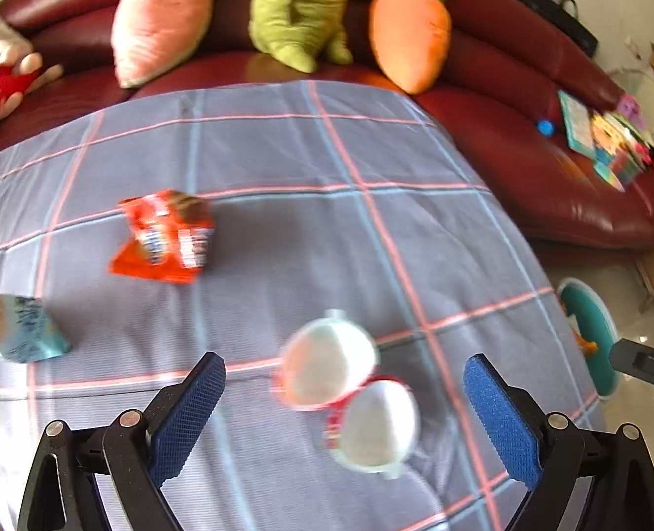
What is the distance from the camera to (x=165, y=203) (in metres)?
0.205

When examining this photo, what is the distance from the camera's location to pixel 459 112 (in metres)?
0.674

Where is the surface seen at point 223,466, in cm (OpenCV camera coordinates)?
(-6.9, 12.9, 15.6)

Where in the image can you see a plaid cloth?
(302,191)

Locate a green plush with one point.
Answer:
(297, 9)

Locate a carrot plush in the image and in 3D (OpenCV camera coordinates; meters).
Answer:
(411, 33), at (0.211, -0.615, 0.605)

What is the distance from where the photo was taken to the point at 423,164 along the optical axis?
0.368m

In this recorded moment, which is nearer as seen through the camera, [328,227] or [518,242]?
[328,227]

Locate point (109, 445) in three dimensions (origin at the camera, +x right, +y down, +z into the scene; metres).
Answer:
(-0.056, 0.045, 0.052)

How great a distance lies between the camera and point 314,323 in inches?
7.96

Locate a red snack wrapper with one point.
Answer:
(164, 240)

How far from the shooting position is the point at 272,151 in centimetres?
32.6

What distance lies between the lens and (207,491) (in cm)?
14.4

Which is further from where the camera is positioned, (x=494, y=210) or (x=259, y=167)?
(x=494, y=210)

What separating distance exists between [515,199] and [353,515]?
648 millimetres

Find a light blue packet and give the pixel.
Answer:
[16,329]

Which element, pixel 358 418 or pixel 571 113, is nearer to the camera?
pixel 358 418

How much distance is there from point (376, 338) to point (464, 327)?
86 millimetres

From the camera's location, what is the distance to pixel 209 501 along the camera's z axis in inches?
5.52

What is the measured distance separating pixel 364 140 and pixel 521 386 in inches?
13.42

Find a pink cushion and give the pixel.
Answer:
[164,14]

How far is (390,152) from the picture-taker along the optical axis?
369 mm

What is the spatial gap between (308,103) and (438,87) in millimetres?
581
